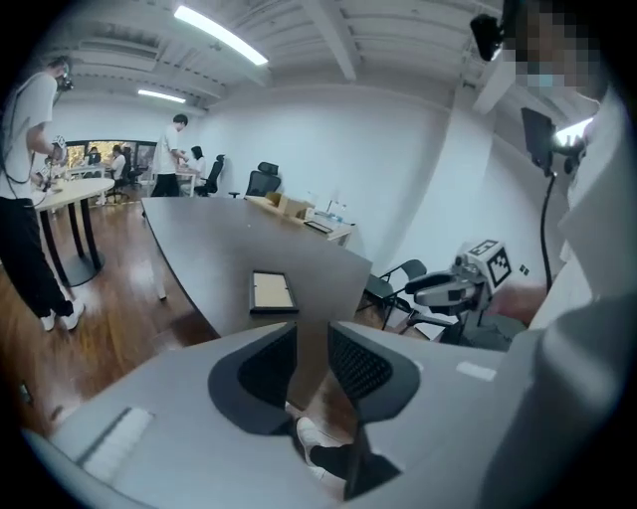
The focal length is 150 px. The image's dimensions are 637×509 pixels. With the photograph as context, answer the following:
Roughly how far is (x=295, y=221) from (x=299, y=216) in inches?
3.69

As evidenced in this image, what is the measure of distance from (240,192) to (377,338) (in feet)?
9.673

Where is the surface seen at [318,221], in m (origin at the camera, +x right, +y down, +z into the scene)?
(0.015, -0.253, 1.192)

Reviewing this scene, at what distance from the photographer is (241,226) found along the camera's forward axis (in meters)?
0.654

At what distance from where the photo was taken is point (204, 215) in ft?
2.007

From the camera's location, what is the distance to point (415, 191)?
52.63 inches

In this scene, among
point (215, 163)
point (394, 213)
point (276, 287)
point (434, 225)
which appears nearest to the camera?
point (276, 287)

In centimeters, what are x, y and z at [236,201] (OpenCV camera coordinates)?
(-64.8, -41.3, 108.9)

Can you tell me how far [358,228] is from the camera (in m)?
1.729

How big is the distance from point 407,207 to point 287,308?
1626 mm

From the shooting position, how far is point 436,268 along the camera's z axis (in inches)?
49.24

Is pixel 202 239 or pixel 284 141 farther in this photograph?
pixel 284 141

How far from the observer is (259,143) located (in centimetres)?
201.1

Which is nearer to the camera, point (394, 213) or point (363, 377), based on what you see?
point (363, 377)

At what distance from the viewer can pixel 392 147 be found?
1.307m

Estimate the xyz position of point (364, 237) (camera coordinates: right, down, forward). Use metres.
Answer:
(0.563, -0.183, 1.725)

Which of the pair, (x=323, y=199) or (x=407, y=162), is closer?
(x=407, y=162)

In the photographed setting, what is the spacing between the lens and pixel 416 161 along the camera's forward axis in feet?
4.078

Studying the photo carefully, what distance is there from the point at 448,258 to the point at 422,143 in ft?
3.941

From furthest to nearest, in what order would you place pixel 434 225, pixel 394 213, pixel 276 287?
pixel 394 213 > pixel 434 225 > pixel 276 287

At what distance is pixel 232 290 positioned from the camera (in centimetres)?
30.3

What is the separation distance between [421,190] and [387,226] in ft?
1.728

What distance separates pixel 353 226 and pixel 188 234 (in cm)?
160.1
